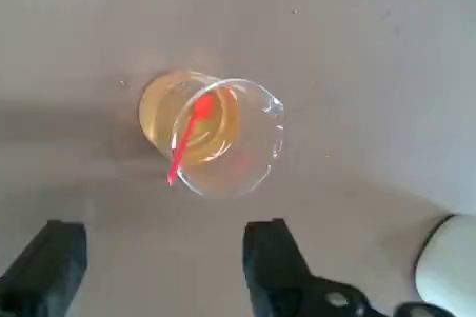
the measuring cup @ (234, 147) camera range:
0.307 metres.
width (the measuring cup @ (234, 147)):
0.074 metres.
